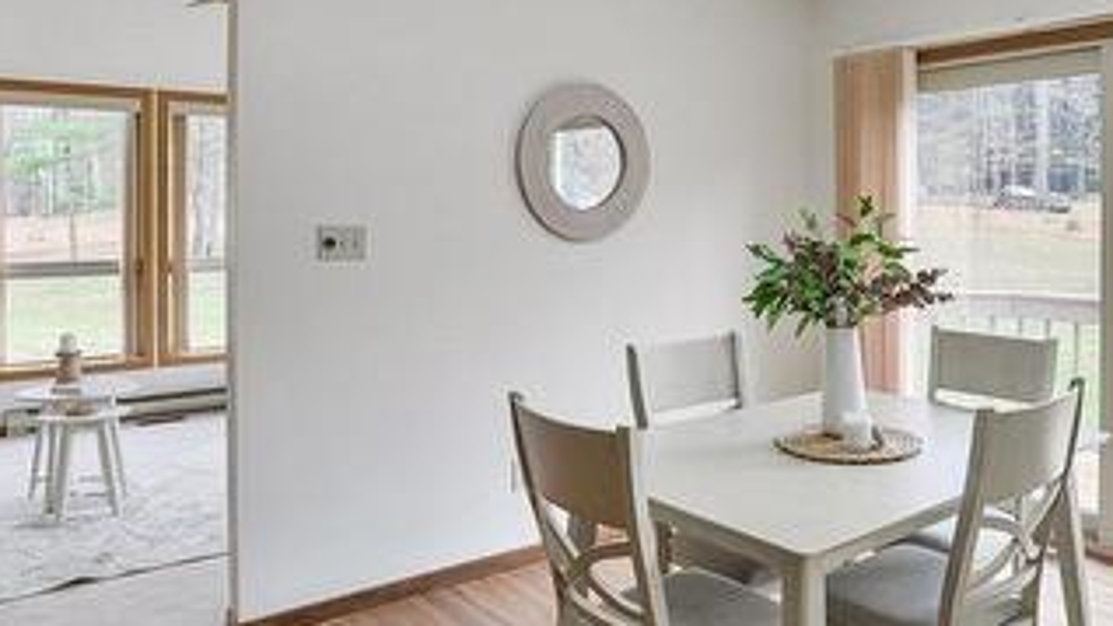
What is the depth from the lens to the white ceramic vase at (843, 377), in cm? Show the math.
Edges: (847, 326), (846, 441)
Real size across the line of sight: about 28.6 cm
Apparent size = sqrt((847 - 846)^2 + (441 - 326)^2) = 115 px
Focal length: about 920 px
Depth = focal length * real size / apparent size = 920 * 28.6 / 115 = 228.8 cm
